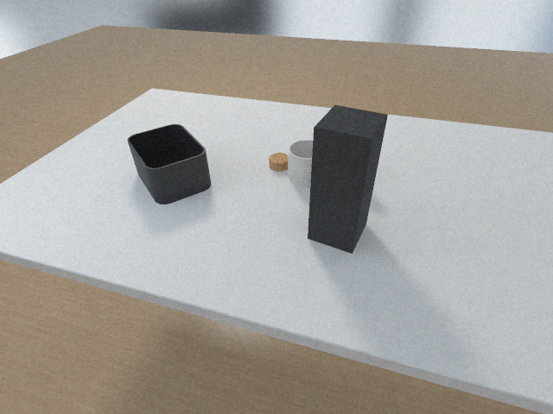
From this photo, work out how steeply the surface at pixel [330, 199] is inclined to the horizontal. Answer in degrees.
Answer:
90 degrees.
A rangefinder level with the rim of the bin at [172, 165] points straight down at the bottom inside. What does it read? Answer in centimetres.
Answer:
9.0 cm.
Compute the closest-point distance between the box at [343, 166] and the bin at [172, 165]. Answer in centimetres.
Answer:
27.6 cm.
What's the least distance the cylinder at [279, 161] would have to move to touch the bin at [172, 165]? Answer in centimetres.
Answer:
15.4 cm.
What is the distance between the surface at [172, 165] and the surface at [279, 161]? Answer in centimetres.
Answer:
26.3 cm.
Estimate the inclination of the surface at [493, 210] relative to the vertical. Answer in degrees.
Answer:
90 degrees.
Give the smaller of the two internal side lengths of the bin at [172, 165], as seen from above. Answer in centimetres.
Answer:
12.9 cm.
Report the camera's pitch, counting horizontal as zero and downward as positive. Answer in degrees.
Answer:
39 degrees.
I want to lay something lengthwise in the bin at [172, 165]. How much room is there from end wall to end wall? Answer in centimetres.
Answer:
17.7 cm.
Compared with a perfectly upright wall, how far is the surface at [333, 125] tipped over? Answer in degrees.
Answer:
90 degrees.
